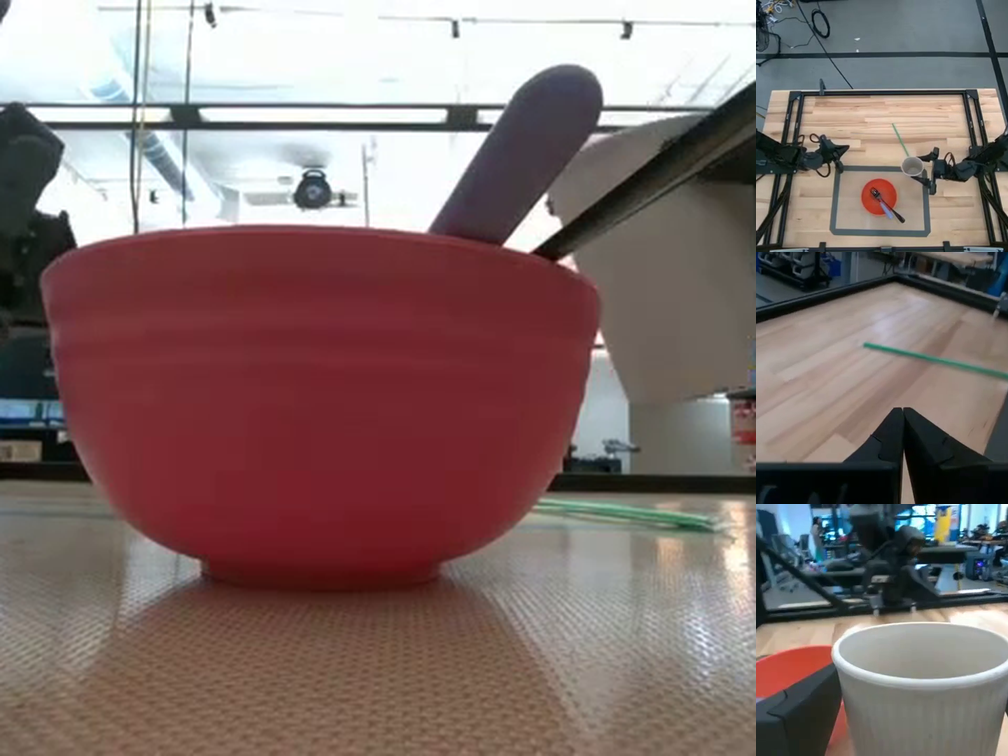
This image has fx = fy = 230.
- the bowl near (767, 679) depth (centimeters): 27.7
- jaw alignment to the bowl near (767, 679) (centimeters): left: 17.1 / down: 9.6
